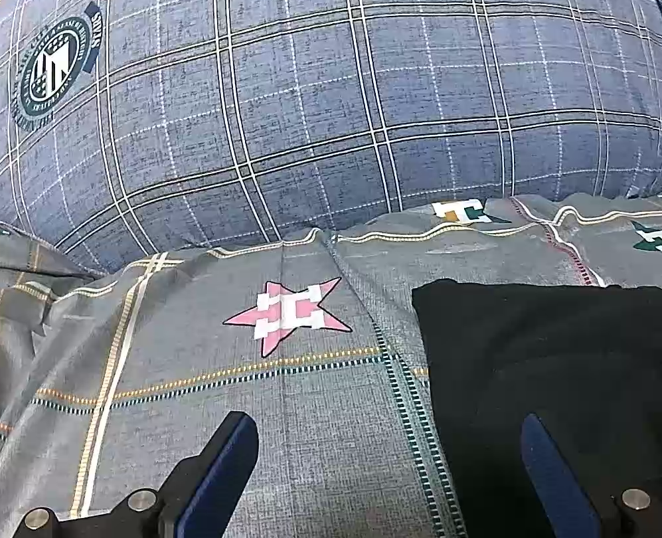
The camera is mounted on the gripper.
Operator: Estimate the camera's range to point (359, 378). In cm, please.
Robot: 26.2 cm
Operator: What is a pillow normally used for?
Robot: It supports the head while someone rests or sleeps.
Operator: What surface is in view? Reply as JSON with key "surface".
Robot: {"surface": "grey patterned fabric, likely a bedspread"}
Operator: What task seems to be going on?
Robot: Handling a black cloth
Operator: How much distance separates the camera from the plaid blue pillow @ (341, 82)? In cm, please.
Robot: 43.5 cm
